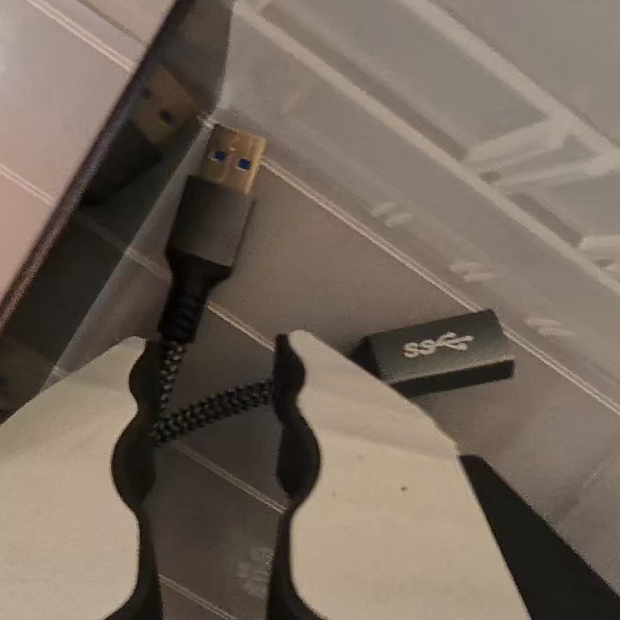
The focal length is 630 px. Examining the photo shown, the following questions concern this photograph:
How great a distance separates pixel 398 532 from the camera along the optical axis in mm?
79

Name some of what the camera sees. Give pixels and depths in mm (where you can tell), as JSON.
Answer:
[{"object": "braided cord", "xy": [218, 406]}, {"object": "glossy black divider panel", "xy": [81, 265], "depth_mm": 142}]

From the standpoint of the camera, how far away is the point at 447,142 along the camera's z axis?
0.340 feet

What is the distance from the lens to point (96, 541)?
72 millimetres

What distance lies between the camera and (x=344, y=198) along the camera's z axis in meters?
0.156

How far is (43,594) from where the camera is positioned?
0.064 m

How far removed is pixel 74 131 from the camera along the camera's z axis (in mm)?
144
